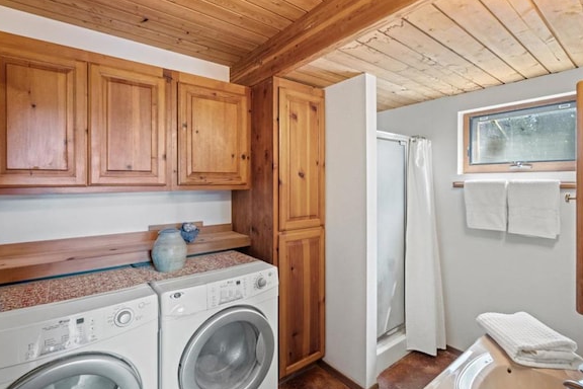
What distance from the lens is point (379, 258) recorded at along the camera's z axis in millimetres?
2187

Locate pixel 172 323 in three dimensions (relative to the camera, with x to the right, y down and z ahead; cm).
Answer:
(-56, 60, 125)

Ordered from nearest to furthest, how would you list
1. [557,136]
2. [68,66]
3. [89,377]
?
[89,377] → [68,66] → [557,136]

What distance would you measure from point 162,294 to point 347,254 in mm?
1248

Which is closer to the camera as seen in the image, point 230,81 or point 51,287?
point 51,287

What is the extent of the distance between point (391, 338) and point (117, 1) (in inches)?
116

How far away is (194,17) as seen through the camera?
1.48m

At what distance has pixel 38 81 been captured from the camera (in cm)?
127

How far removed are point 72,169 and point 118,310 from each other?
2.58 ft

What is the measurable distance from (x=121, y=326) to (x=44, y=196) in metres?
1.00

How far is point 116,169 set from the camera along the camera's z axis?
1.49 m

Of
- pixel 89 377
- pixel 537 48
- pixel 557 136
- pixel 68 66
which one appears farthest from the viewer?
pixel 557 136

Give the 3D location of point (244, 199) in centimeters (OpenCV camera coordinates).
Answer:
(-37, 3, 210)

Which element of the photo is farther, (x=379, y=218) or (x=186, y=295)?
(x=379, y=218)

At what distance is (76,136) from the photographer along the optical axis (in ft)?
4.48

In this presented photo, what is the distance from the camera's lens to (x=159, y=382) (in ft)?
4.05

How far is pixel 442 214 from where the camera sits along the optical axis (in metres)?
2.49

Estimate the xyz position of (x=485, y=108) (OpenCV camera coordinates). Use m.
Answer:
(1.59, -0.71, 2.29)

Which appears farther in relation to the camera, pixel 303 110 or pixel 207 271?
pixel 303 110

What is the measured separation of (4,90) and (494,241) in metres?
3.21

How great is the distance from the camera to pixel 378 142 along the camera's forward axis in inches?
84.9

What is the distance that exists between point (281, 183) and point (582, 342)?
2148 mm

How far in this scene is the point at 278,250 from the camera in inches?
73.2
